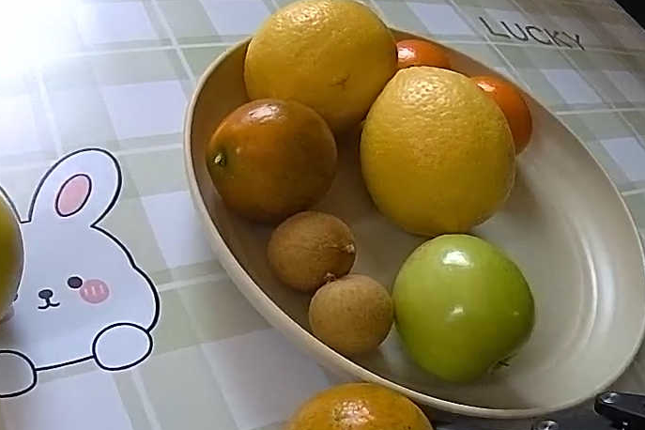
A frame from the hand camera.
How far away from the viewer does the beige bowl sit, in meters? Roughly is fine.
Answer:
Somewhere near 0.30 meters.
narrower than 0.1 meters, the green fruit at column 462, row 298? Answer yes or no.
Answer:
Yes.
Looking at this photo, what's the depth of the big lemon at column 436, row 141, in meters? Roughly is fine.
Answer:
It's about 0.23 meters away.
